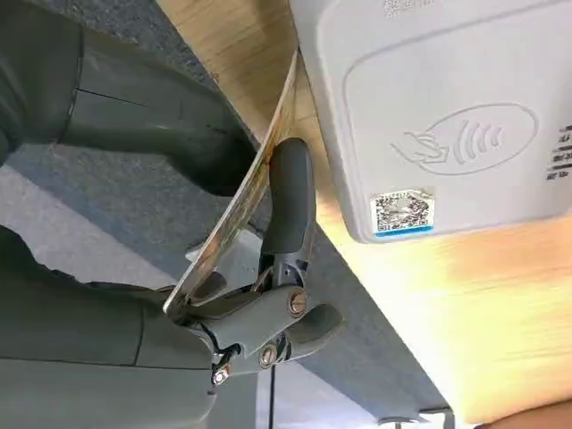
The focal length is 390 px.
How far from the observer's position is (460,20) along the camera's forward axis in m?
0.102

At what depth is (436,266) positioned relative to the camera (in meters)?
0.234

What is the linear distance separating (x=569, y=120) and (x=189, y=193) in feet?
4.153

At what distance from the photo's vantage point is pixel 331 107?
121 mm

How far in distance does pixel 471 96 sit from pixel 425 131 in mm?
16

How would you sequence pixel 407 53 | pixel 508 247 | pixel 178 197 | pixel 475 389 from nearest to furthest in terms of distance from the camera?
1. pixel 407 53
2. pixel 508 247
3. pixel 475 389
4. pixel 178 197

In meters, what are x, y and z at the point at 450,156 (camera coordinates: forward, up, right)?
(0.134, 0.019, 0.055)

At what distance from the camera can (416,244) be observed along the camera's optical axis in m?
0.218

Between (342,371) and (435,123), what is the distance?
2762mm

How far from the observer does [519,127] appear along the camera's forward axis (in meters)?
0.126

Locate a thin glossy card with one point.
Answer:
(248, 191)

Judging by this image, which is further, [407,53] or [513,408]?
[513,408]

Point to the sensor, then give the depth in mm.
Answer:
(466,106), 120 mm

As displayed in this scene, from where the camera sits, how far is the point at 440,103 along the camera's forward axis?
0.119 m

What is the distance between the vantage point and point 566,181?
142 mm

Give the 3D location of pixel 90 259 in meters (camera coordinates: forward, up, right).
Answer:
(1.638, -0.199, -0.863)

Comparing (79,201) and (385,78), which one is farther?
(79,201)

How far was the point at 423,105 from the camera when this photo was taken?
0.120 metres

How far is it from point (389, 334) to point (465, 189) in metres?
2.175
